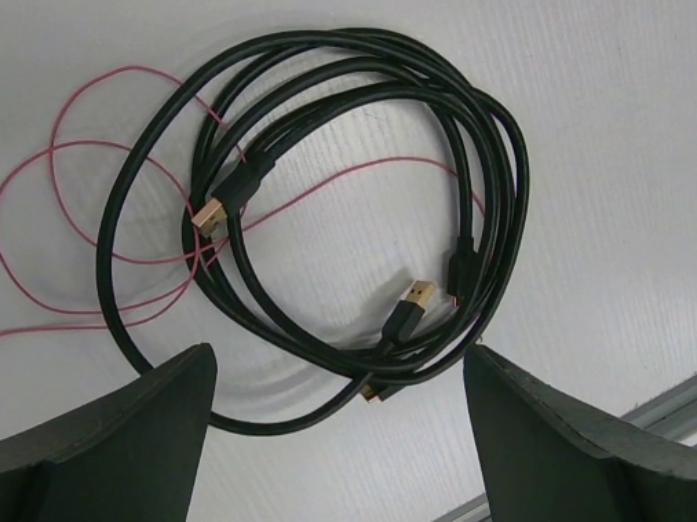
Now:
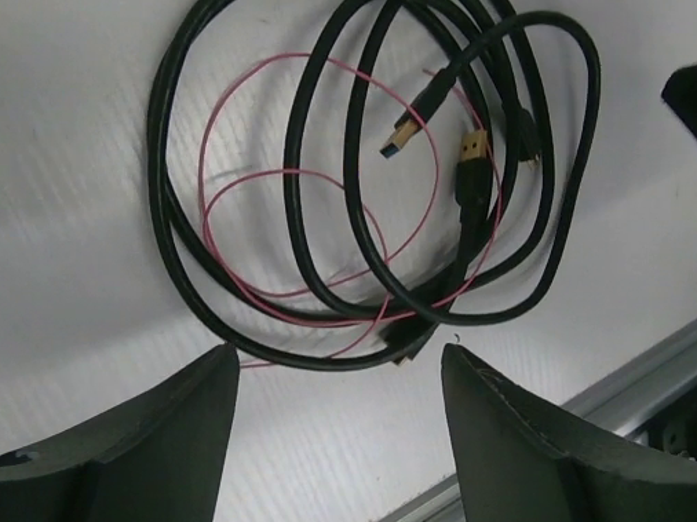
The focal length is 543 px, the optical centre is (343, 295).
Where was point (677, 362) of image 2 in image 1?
out of view
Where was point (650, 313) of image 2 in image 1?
out of view
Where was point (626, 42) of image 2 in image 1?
out of view
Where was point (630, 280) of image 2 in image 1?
out of view
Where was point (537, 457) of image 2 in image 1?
on the gripper
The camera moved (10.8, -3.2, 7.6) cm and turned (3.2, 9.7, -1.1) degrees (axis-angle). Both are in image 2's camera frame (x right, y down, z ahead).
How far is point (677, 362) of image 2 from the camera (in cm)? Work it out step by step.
In image 1: out of view, so can't triangulate
Depth: about 34.8 cm
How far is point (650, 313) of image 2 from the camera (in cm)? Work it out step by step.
In image 1: out of view, so can't triangulate
Depth: about 32.7 cm
